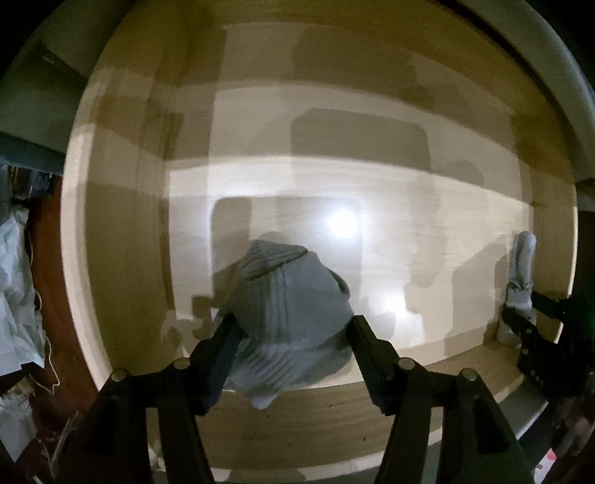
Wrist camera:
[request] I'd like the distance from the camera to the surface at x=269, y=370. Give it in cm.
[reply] 10.5 cm
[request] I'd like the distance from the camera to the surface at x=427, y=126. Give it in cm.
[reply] 13.2 cm
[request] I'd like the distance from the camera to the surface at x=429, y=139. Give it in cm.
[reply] 13.3 cm
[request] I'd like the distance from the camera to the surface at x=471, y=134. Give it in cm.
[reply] 13.6 cm
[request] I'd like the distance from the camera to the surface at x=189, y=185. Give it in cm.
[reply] 11.9 cm
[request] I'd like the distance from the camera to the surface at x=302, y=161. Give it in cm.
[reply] 12.6 cm
